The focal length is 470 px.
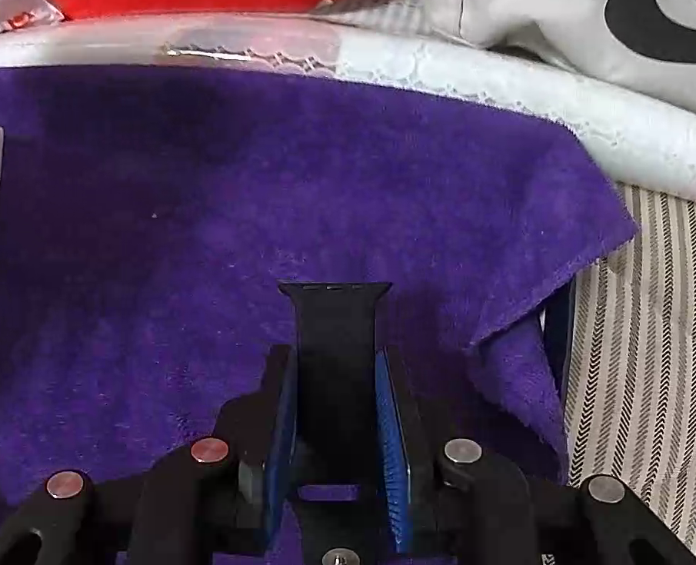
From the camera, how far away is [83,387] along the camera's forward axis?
0.155m

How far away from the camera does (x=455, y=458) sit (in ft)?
0.253

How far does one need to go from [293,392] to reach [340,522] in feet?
0.109

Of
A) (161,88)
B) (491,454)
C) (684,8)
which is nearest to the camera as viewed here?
(491,454)

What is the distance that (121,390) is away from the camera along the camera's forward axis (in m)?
0.154

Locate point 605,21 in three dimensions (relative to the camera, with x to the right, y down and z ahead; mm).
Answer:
(105, -101, 148)

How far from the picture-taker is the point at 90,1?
0.246 metres

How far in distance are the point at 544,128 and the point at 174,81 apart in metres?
0.147

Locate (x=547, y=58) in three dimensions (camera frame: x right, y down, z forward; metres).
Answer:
(0.085, -0.092, 0.170)

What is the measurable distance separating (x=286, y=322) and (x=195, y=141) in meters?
0.087

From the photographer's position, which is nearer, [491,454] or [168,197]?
[491,454]

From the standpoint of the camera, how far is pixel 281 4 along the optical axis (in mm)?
228

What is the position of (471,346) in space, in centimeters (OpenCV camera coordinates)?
(3.9, 2.0, 14.4)

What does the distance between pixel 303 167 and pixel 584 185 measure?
0.339ft

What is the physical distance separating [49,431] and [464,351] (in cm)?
15.5

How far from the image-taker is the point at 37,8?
10.11 inches

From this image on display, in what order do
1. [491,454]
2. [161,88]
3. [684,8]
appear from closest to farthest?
[491,454]
[684,8]
[161,88]

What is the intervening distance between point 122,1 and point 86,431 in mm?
256

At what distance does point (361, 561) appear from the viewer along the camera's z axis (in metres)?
0.098

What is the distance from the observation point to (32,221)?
0.187 meters

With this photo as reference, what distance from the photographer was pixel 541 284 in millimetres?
135

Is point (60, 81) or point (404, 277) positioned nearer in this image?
point (404, 277)
